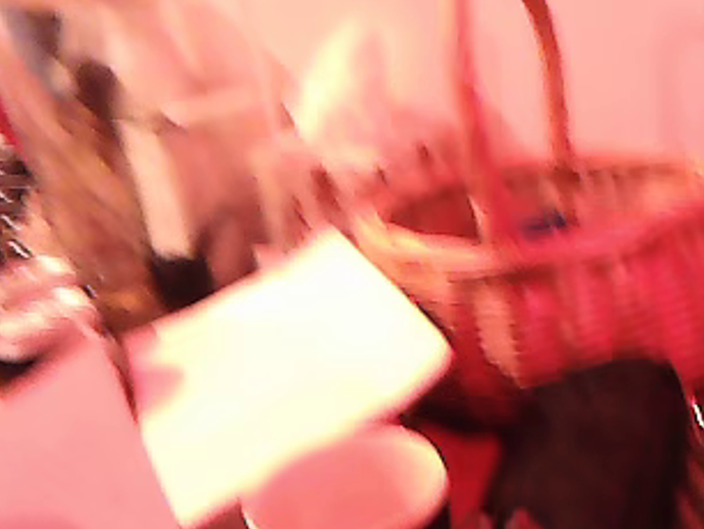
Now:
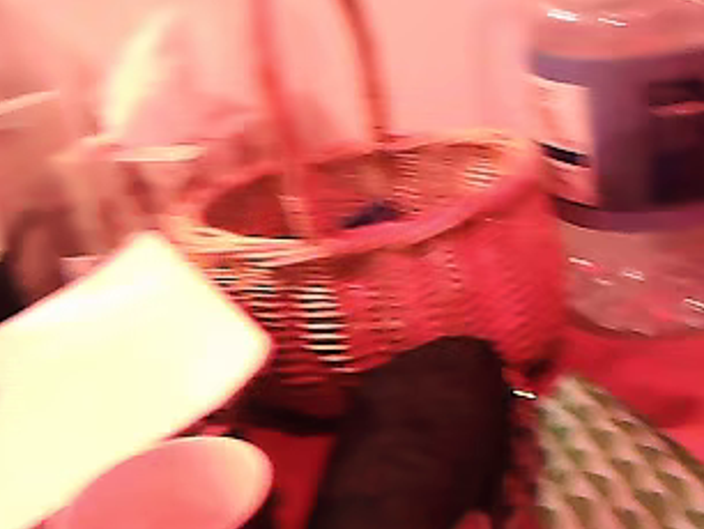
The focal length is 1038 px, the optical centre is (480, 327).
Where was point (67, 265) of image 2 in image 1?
[257, 257]
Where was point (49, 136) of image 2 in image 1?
[245, 134]
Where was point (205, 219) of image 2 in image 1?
[390, 223]
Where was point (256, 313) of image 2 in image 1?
[436, 318]
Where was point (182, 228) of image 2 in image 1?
[368, 230]
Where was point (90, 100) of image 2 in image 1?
[286, 102]
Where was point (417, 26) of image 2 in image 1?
[605, 42]
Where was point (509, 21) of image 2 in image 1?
[700, 44]
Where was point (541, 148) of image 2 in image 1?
out of view
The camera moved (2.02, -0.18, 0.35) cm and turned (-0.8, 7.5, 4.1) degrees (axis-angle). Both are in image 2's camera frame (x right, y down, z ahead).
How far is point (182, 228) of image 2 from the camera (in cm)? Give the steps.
Match in image 1: (368, 230)
Lens distortion: small
Corrected for the turn = (368, 230) rotated by (0.8, -7.5, -4.1) degrees = (220, 226)
Shift in x = 220 - 182 = 38 px
Pixels from centre = 220 - 480 = -260 px
Depth = (focal length * move right - pixels from centre * move ahead) / shift = (1038 * 2.02 - (-260) * 0.35) / 38 = (2096.76 - (-91)) / 38 = 2187.76 / 38 = 57.6 cm
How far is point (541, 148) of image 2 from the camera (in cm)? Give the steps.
Match in image 1: out of view, so can't triangulate
Estimated depth: about 60.7 cm
